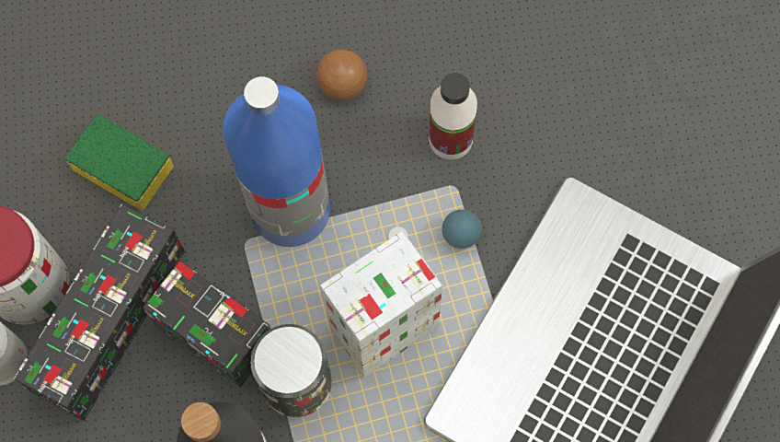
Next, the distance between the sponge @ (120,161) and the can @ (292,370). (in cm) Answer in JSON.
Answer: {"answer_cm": 33}
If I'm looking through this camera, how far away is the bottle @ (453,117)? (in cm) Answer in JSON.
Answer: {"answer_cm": 139}
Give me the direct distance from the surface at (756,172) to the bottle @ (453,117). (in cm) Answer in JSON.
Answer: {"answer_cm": 36}
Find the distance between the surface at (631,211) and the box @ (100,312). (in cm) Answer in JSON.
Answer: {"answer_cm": 57}
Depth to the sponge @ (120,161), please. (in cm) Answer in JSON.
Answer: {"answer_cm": 145}
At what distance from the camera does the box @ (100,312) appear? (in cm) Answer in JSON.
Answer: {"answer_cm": 136}
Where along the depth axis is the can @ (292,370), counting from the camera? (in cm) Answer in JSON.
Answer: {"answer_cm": 130}
